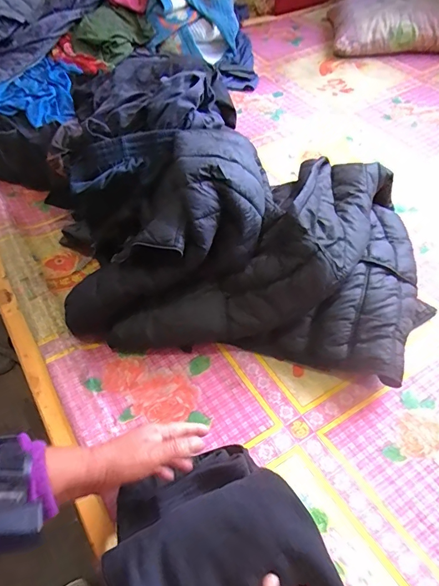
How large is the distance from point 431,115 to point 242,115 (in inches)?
20.60

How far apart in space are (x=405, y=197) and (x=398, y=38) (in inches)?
30.76

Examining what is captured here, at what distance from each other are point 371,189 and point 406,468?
47.8cm

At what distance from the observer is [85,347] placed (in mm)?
682

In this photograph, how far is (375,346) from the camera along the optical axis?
2.144ft

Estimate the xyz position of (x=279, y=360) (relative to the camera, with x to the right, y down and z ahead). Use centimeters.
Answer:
(9.9, 11.9, 70.7)

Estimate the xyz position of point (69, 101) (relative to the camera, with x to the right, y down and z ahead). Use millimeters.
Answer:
(-456, -570, 1178)

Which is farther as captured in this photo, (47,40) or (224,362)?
(47,40)

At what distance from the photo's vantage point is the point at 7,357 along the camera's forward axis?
1461 mm

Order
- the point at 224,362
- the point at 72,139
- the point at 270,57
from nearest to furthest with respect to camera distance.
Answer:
the point at 224,362 < the point at 72,139 < the point at 270,57

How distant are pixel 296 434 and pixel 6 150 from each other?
2.991 feet

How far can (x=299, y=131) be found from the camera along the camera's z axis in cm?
117.2

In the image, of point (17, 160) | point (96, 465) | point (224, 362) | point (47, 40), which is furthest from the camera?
point (47, 40)

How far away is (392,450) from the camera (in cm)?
62.4

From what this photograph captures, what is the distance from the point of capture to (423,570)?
52.8 cm

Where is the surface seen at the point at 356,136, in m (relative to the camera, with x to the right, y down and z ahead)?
(0.361, -0.419, 1.161)

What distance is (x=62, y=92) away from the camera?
3.915ft

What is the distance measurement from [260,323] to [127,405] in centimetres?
25.2

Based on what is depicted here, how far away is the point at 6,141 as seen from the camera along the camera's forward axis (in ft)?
3.133

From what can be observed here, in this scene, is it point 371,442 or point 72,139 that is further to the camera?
point 72,139

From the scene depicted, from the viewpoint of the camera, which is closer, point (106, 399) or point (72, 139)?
point (106, 399)

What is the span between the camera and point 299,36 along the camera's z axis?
1.564 m

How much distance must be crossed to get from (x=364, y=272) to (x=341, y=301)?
0.226 ft
